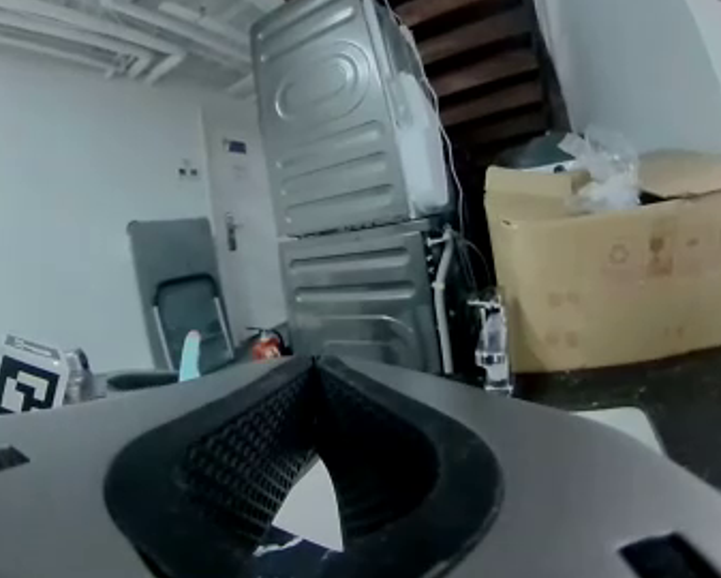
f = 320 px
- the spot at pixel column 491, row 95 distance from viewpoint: 1.85 metres
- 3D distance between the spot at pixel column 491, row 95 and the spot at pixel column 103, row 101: 2.68 metres
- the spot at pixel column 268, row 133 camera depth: 0.97 metres
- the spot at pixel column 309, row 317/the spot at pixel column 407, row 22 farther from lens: The spot at pixel column 407, row 22
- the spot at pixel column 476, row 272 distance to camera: 1.24 metres
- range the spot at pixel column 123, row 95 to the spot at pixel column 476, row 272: 2.46 metres
